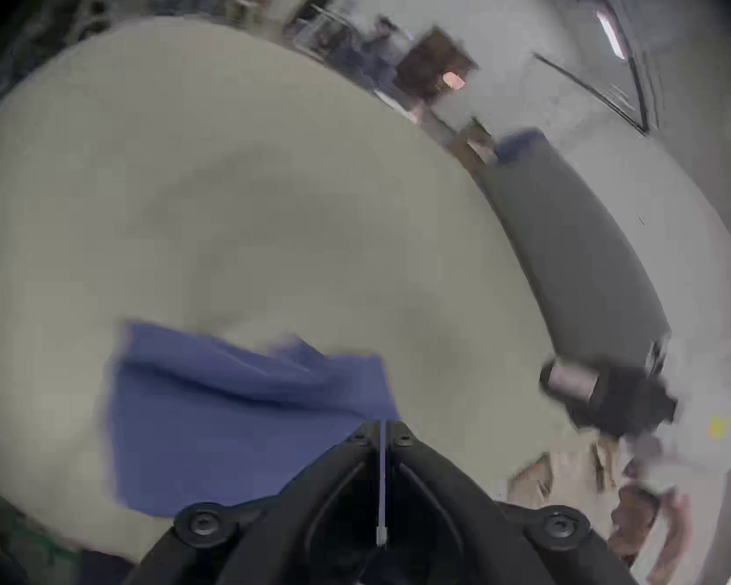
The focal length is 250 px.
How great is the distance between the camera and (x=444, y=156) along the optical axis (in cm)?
120.5

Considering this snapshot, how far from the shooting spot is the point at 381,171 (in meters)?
0.58

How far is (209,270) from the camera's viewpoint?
228mm

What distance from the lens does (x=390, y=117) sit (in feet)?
3.15

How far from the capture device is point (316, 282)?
0.31m

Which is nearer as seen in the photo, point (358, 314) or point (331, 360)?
point (331, 360)

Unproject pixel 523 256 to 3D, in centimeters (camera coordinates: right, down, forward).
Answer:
(73.5, -17.9, 102.3)

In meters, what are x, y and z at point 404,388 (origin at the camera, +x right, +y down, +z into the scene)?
(0.050, 0.126, 0.311)

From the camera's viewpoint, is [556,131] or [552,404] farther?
[556,131]

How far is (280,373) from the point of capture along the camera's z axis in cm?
22.0

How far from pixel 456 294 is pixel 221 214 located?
1.487 ft

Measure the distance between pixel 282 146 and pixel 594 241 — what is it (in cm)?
114.1

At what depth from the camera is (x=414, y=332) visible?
374 mm

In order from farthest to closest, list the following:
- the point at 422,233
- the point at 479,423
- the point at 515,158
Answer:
the point at 515,158 > the point at 422,233 > the point at 479,423

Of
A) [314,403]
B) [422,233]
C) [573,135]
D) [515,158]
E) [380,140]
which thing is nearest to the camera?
[314,403]

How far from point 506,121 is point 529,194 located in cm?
746.2

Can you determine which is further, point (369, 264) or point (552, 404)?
point (552, 404)

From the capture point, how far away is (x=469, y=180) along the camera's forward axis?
1.32 meters

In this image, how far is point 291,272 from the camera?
0.29m

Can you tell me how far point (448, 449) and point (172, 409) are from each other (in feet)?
1.13

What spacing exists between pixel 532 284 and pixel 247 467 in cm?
117.8

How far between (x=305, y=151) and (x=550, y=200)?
3.717 ft

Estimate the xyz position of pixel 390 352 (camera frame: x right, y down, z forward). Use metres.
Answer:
(0.033, 0.079, 0.326)
